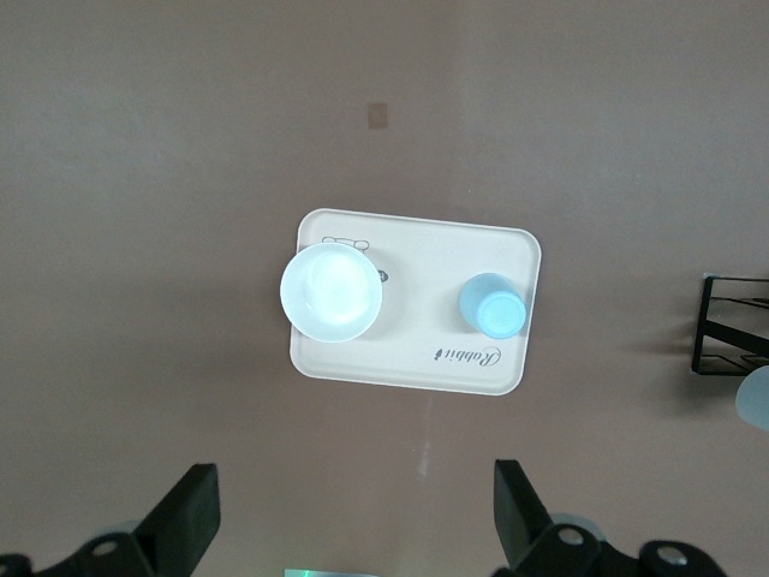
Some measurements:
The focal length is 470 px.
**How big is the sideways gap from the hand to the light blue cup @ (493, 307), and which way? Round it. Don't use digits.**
Twelve centimetres right

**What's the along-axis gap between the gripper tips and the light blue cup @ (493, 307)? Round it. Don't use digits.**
Thirty-five centimetres

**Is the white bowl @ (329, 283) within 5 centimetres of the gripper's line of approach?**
No

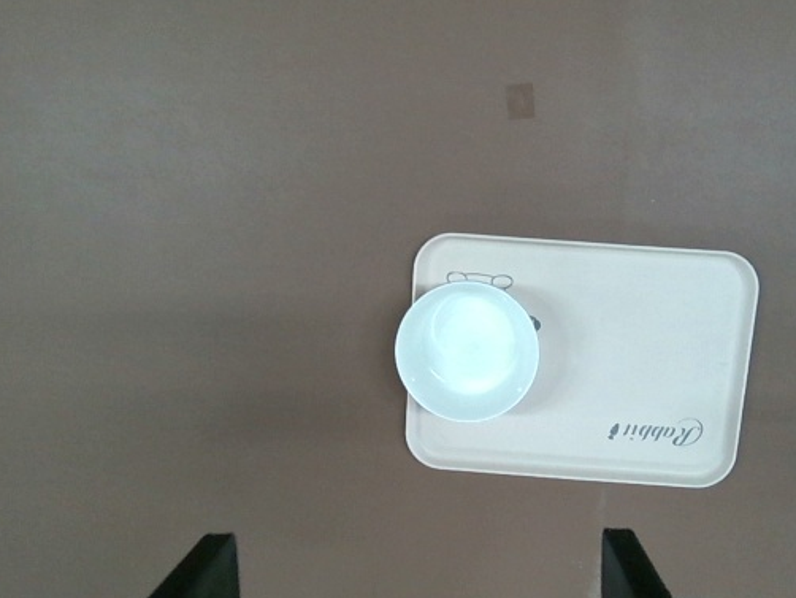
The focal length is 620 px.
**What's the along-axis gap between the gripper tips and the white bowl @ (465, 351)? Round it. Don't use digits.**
Thirty-eight centimetres

